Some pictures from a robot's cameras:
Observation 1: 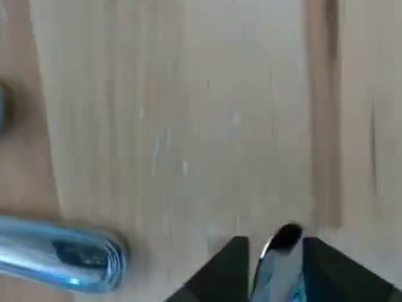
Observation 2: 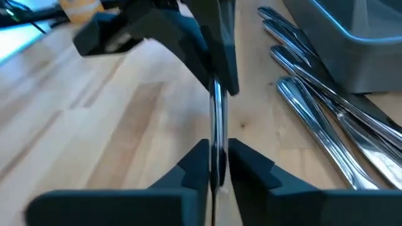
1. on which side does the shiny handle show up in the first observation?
left
